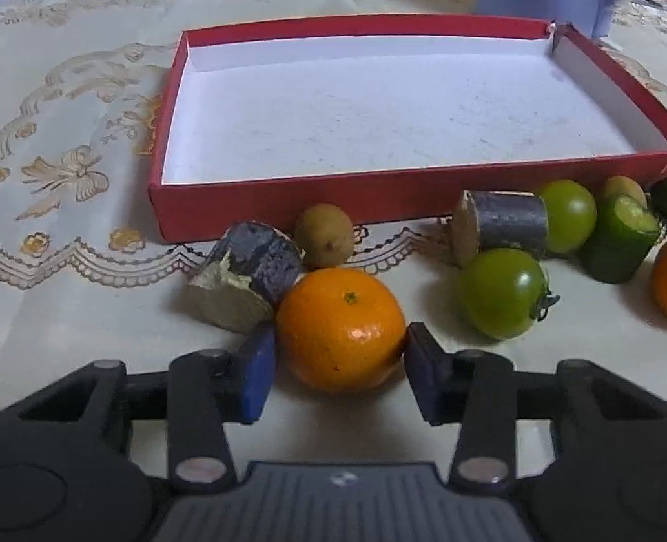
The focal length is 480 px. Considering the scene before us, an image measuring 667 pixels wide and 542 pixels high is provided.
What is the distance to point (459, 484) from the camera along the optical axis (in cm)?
6.3

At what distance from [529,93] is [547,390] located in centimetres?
29.4

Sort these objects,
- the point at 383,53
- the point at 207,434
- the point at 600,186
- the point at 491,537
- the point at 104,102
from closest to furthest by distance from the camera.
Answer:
the point at 491,537 < the point at 207,434 < the point at 600,186 < the point at 104,102 < the point at 383,53

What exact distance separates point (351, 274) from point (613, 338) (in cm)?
12.3

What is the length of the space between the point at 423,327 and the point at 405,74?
0.798ft

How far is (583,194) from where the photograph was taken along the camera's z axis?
0.652ft

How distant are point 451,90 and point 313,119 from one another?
0.107m

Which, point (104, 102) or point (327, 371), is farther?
point (104, 102)

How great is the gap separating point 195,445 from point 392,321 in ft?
0.275

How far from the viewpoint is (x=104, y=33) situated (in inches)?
15.82

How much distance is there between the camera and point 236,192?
0.649ft

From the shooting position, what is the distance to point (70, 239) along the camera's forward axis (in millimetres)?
212

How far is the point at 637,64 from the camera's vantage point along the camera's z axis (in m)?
0.402

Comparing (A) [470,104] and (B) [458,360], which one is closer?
(B) [458,360]

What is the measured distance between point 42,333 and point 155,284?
0.055 metres

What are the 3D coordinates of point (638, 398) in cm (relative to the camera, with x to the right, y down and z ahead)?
(5.8, 2.6, 7.7)

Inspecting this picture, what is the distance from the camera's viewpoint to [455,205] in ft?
0.681

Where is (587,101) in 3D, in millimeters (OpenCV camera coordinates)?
(199, -128, 320)

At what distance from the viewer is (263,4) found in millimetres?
449

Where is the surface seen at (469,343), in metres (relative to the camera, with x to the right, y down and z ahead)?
(0.053, 0.029, 0.182)

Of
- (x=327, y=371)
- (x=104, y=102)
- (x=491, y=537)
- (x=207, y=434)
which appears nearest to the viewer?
(x=491, y=537)

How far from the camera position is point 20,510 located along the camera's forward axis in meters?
0.049

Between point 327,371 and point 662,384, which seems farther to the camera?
point 662,384
